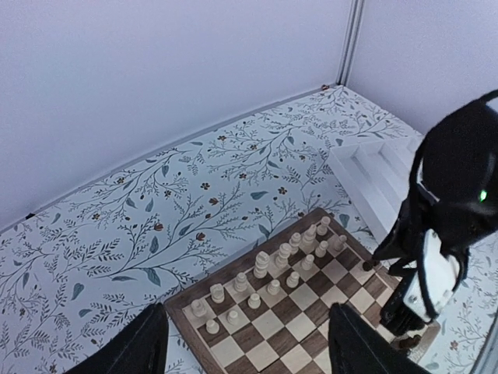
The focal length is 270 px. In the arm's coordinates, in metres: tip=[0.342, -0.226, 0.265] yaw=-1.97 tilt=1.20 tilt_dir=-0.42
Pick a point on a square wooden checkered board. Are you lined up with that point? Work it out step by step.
Square wooden checkered board: pixel (278, 336)
Where the gripper would land if lowered vertically: (238, 364)
Offset right in the picture ≈ 0.048 m
Offset up in the picture ≈ 0.035 m
Picture right, in the arm's axes = (cos(yaw), sin(yaw)) = (cos(-1.97), sin(-1.97)) = (-0.389, -0.921)
Picture up, in the arm's axes = (-sin(yaw), cos(yaw)) = (0.921, -0.389)
Move = offset right × picture right + offset up × picture up = 0.048 × (-0.389, -0.921) + 0.035 × (0.921, -0.389) = (0.014, -0.058) m
Target = tip + move = (0.342, -0.226) + (0.014, -0.058) = (0.356, -0.284) m
Distance to move = √(0.014² + (-0.058)²) = 0.060 m
Lined up (within 0.02 m)? 0.060 ≥ 0.02, so no
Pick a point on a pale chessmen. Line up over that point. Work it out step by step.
Pale chessmen: pixel (322, 229)
Where the gripper would land if lowered vertically: (238, 364)
Offset right in the picture ≈ 0.123 m
Offset up in the picture ≈ 0.190 m
Picture right, in the arm's axes = (cos(yaw), sin(yaw)) = (cos(-1.97), sin(-1.97)) = (-0.389, -0.921)
Picture up, in the arm's axes = (-sin(yaw), cos(yaw)) = (0.921, -0.389)
Move = offset right × picture right + offset up × picture up = 0.123 × (-0.389, -0.921) + 0.190 × (0.921, -0.389) = (0.127, -0.187) m
Target = tip + move = (0.342, -0.226) + (0.127, -0.187) = (0.469, -0.413) m
Distance to move = √(0.127² + (-0.187)²) = 0.226 m
Already lined up (within 0.02 m)? 0.226 ≥ 0.02, so no
